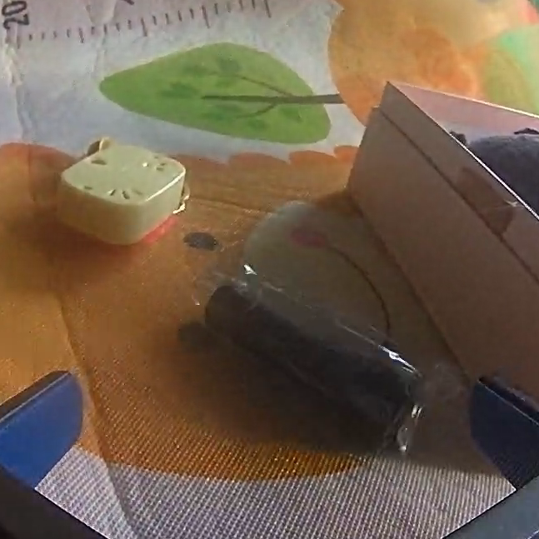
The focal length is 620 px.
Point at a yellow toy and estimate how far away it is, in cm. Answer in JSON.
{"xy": [121, 192], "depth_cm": 22.8}
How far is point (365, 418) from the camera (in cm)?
19.1
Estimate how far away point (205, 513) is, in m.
0.152
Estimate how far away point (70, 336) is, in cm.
19.4
